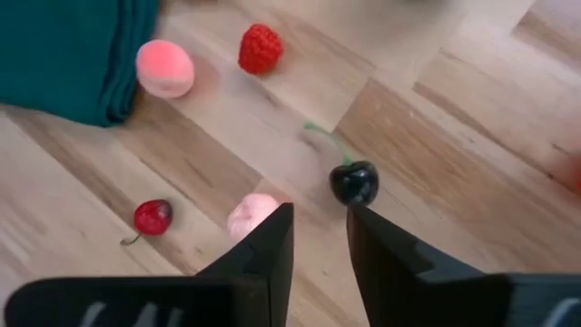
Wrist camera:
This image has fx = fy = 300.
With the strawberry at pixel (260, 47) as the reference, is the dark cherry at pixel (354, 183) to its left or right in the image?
right

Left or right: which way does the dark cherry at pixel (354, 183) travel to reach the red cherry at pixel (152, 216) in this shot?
left

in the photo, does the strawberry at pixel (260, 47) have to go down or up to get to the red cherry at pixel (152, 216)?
down

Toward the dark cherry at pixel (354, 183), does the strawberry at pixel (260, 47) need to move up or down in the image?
down

